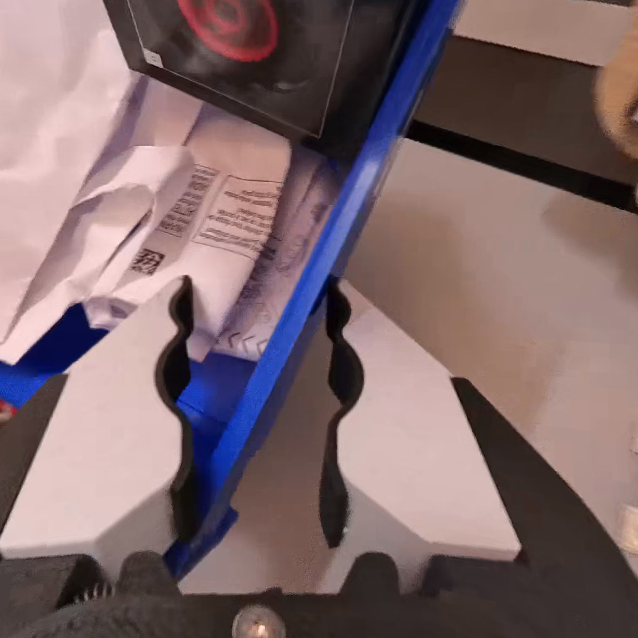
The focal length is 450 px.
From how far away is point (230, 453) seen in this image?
104 millimetres

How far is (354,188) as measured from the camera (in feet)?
0.361

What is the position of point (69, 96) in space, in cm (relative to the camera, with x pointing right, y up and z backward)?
(-8.6, 7.5, -14.1)

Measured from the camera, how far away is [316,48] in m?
0.115

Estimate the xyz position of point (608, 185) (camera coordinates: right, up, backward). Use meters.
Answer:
(0.215, 0.102, -0.379)

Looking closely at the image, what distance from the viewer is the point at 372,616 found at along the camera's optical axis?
0.171ft

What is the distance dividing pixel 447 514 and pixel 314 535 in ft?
0.935

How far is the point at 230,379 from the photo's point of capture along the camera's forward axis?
0.626 ft

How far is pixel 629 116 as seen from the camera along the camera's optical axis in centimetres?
27.0

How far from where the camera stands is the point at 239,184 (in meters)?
0.164

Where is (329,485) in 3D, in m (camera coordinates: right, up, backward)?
(0.001, -0.027, -0.073)

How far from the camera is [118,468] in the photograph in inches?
2.69

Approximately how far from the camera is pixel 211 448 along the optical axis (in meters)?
0.175
